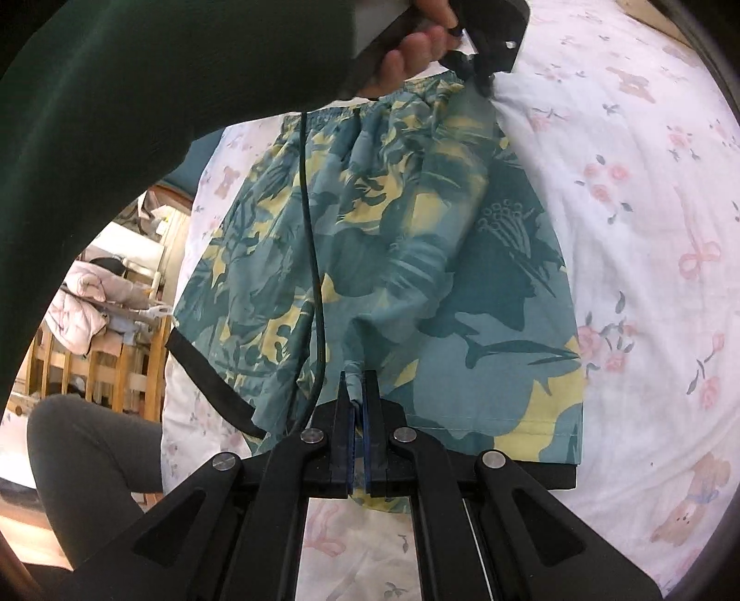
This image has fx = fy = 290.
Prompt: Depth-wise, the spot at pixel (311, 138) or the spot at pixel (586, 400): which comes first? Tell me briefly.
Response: The spot at pixel (586, 400), I think.

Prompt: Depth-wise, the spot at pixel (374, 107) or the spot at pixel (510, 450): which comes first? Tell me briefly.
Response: The spot at pixel (510, 450), I think.

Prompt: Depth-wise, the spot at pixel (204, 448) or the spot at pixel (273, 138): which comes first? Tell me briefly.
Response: The spot at pixel (204, 448), I think.

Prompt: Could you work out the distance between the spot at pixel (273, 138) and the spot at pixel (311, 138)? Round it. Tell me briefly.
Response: ~0.13 m

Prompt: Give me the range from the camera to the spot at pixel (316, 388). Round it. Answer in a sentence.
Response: Its depth is about 0.18 m.

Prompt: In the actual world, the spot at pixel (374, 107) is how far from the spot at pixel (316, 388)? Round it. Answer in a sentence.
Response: It comes to 0.29 m.

